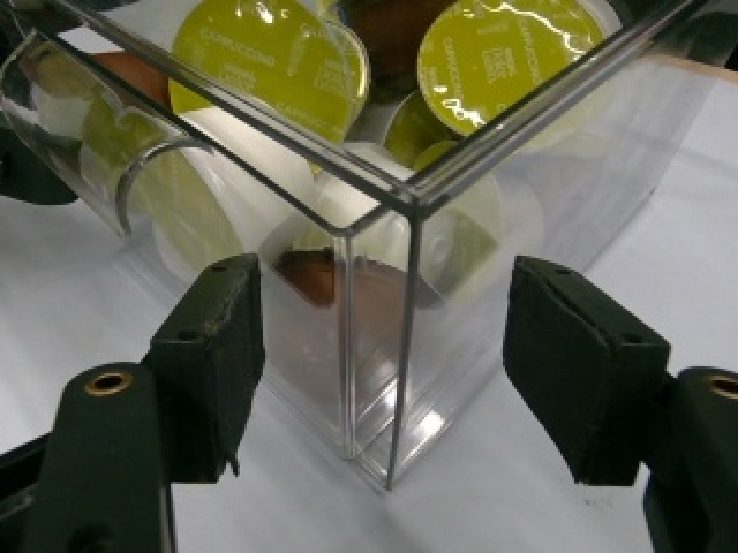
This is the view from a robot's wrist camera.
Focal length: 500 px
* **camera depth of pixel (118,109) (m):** 0.10
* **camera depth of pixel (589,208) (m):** 0.16
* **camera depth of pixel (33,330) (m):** 0.19
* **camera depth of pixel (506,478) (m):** 0.15
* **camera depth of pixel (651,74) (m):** 0.11
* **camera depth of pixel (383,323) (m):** 0.07
